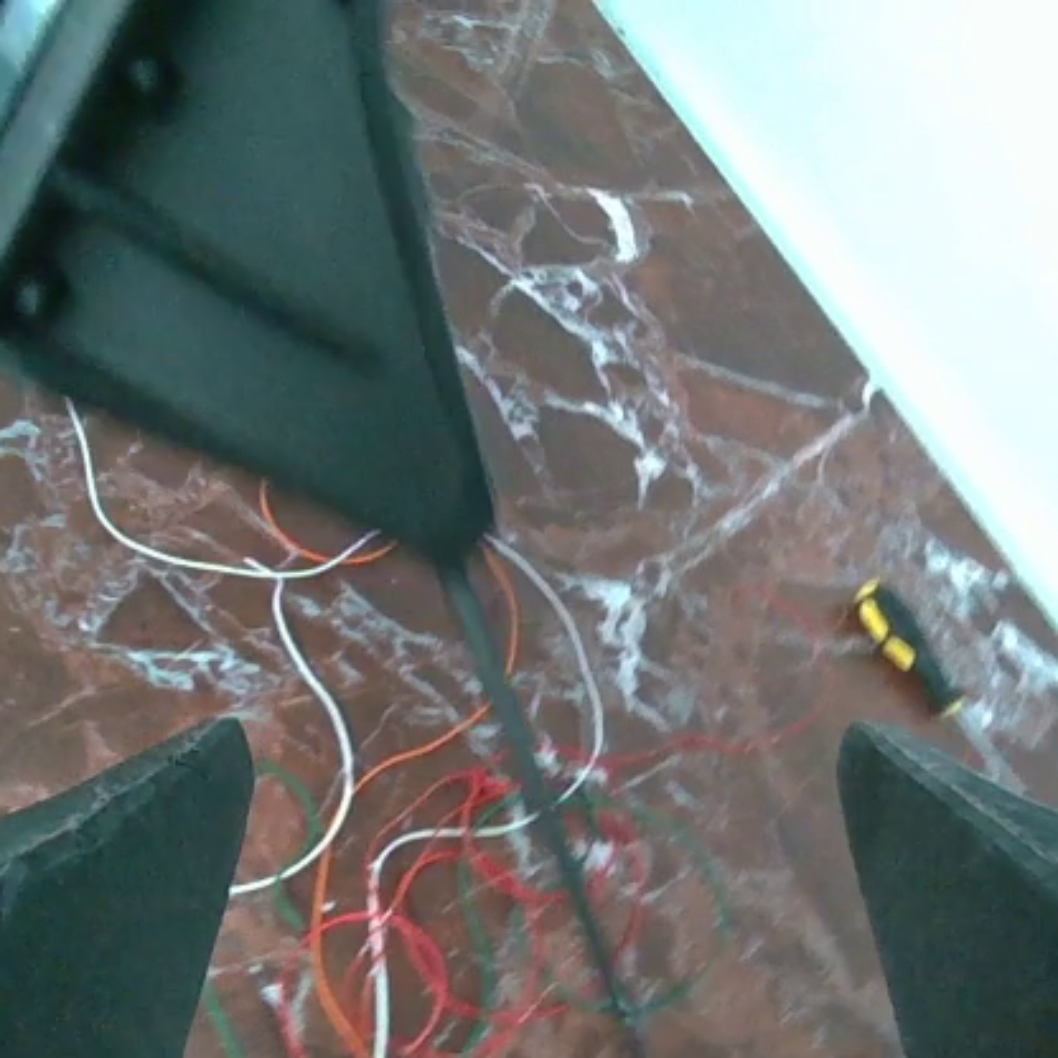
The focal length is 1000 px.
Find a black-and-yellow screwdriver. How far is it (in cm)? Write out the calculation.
Location: (886, 616)
Edge pixels: (863, 585), (953, 714)
Span in pixels = sqrt((953 - 863)^2 + (714 - 585)^2) = 157 px
Physical span: about 8.7 cm
Depth = focal length * physical span / span in pixels = 1000 * 8.7 / 157 = 55.4 cm
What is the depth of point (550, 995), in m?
0.415
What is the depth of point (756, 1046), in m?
0.438
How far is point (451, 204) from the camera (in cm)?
59.9
